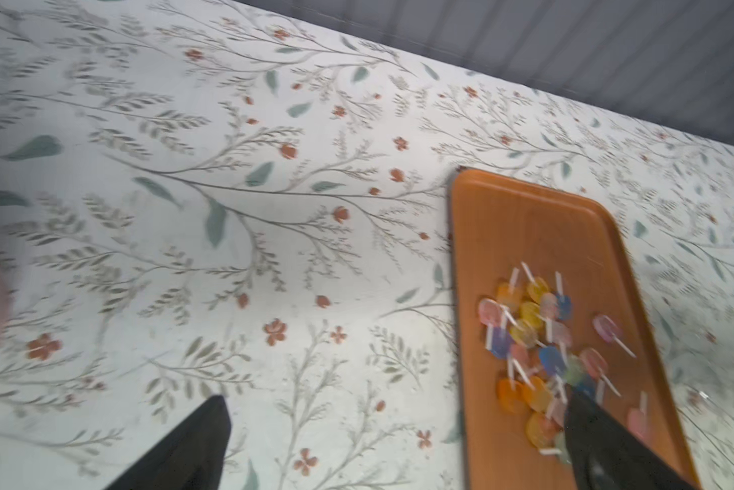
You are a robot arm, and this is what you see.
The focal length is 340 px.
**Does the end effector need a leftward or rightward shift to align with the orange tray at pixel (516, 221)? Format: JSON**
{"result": "right"}

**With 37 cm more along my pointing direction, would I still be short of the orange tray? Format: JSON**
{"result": false}

